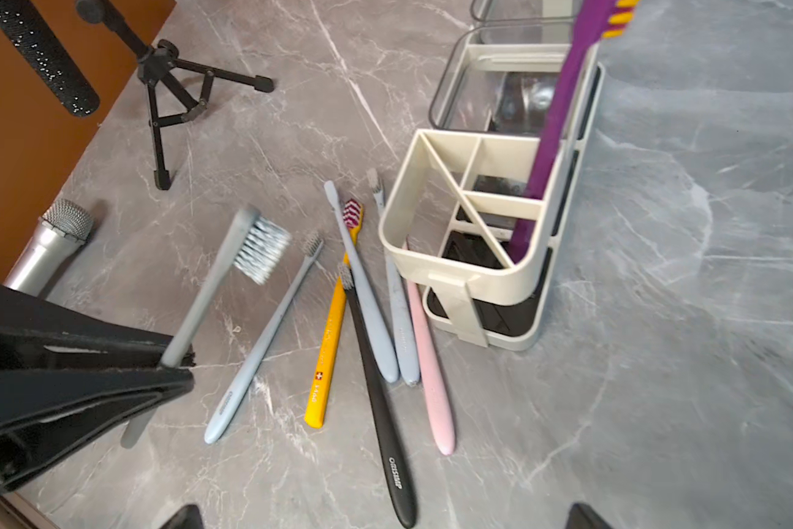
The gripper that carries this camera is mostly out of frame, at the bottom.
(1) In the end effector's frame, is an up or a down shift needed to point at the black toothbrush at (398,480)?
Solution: down
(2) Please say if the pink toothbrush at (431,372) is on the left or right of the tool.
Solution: right
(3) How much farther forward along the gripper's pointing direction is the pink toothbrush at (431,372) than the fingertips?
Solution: approximately 17.1 centimetres
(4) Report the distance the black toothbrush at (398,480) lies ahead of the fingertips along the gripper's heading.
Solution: approximately 12.6 centimetres
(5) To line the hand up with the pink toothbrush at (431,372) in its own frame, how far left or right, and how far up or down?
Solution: right 3.1 centimetres and down 8.7 centimetres
